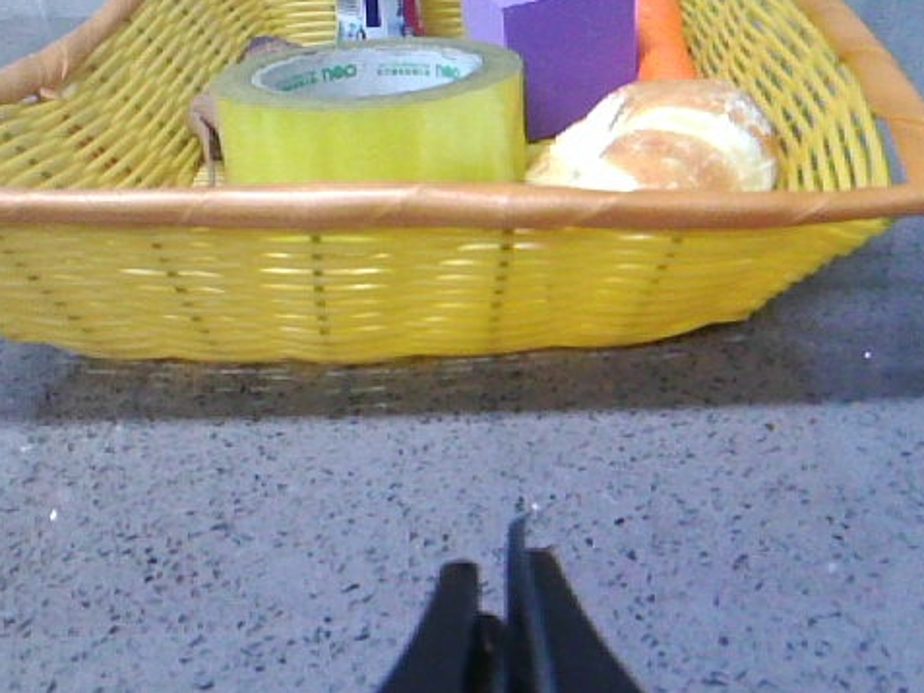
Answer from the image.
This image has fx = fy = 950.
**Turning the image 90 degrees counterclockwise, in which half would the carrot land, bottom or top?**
top

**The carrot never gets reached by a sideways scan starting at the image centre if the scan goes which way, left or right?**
left

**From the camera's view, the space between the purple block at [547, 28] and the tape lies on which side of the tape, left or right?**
right

